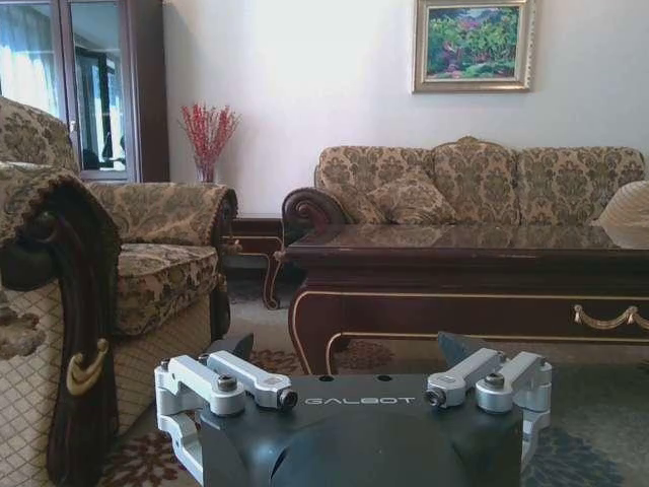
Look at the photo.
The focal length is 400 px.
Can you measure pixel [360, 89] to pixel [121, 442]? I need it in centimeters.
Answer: It's about 251.3cm.
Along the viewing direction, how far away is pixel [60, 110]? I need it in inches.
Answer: Somewhere near 100.8in.
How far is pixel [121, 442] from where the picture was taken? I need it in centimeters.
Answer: 98.5cm from the camera.
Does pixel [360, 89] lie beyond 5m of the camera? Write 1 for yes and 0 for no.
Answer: 0
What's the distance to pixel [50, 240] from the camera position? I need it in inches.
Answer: It's about 27.3in away.
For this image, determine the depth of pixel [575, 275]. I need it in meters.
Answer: I'd say 0.820m.
